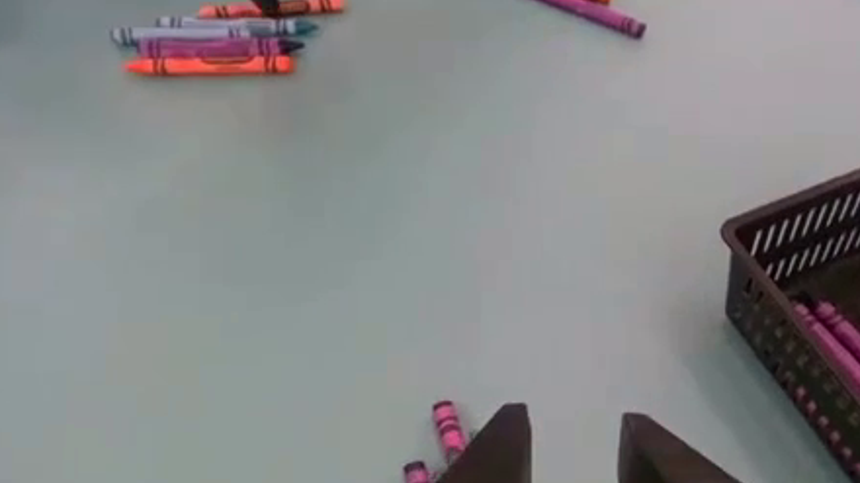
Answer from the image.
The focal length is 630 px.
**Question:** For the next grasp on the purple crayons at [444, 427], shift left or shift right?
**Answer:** left

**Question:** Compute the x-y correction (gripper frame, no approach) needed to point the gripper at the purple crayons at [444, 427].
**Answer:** left by 1.6 inches / down by 2.5 inches

